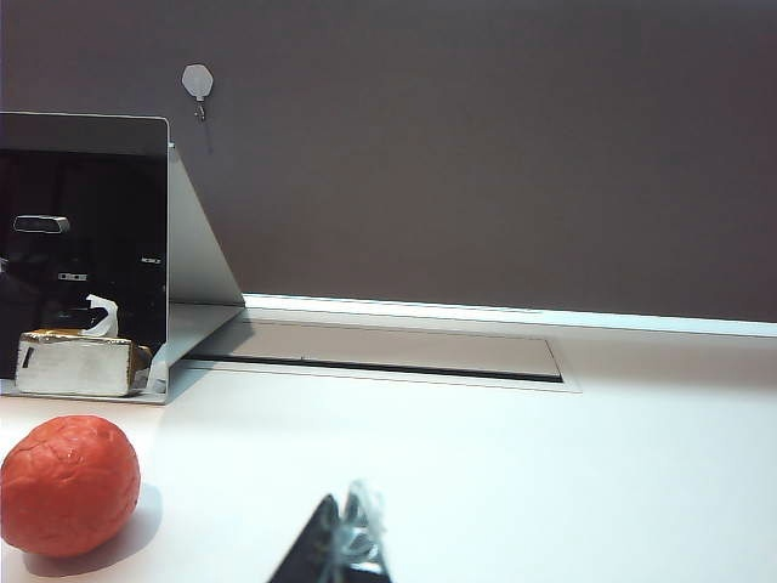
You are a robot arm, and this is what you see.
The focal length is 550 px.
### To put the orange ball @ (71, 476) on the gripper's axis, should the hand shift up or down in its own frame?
Down

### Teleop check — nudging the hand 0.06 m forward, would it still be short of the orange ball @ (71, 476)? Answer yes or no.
Yes

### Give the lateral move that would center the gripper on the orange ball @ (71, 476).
Left 16.1 cm

